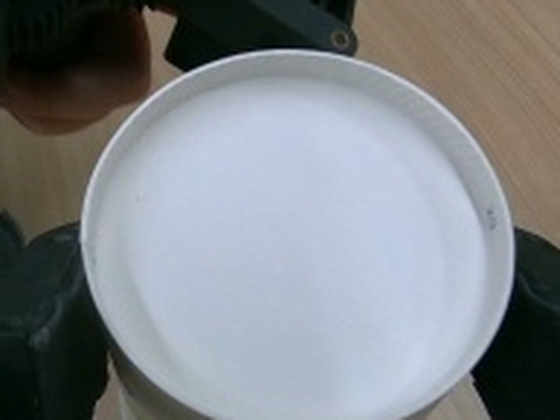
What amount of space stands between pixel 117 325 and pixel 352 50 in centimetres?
9.9

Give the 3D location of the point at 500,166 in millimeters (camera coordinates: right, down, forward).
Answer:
(99, -19, 293)

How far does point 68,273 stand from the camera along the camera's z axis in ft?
0.26

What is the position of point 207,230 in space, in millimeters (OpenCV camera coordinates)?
(-10, 3, 90)

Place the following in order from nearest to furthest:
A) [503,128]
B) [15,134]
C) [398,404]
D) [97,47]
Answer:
[398,404], [97,47], [503,128], [15,134]

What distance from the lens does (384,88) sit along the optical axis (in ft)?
0.33

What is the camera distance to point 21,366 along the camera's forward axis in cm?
6.6

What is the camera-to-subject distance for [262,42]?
154 millimetres

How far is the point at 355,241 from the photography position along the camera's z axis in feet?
0.29

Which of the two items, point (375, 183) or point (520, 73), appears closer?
point (375, 183)

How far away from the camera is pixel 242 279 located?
87mm

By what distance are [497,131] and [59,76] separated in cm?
21.0

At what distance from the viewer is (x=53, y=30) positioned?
0.14 m

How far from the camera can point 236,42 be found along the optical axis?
0.15 metres

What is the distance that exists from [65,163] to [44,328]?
0.959 ft

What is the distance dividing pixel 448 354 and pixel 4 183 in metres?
0.31

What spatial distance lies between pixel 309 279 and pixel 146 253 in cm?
2.3

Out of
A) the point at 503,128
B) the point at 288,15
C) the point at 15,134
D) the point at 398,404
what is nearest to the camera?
the point at 398,404

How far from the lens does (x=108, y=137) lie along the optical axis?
34.7cm

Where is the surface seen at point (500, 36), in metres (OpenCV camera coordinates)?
(0.115, -0.091, 0.344)

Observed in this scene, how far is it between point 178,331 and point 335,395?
22 millimetres

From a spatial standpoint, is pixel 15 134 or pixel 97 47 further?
pixel 15 134

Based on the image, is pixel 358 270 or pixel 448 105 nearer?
pixel 358 270
